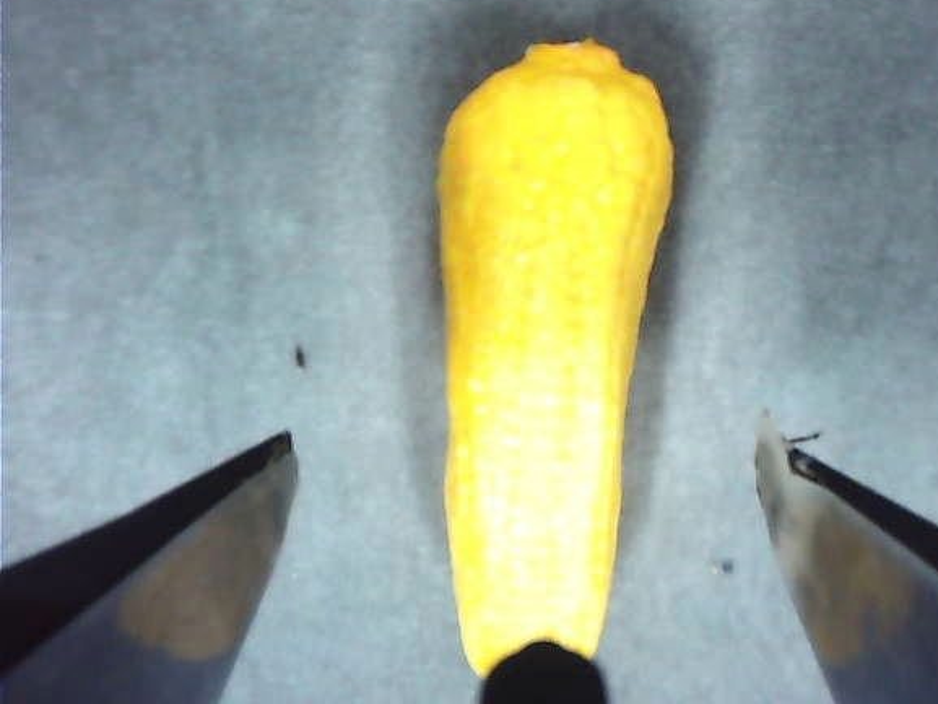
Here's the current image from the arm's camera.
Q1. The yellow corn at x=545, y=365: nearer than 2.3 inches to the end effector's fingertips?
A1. Yes.

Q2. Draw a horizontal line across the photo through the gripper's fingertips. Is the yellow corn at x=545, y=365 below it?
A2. No.

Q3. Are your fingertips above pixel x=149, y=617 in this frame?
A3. Yes.

